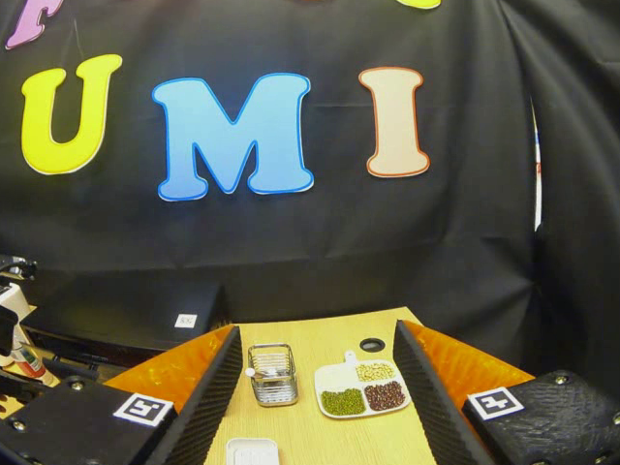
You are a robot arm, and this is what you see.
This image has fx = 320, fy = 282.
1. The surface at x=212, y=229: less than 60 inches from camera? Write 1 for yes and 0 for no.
1
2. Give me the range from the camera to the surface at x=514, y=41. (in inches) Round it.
22 inches
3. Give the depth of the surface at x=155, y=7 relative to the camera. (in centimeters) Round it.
49 centimeters
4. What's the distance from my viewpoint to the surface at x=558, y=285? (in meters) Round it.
0.60 meters
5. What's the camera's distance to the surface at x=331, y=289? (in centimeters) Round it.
72 centimeters
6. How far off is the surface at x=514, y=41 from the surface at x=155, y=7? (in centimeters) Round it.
96 centimeters
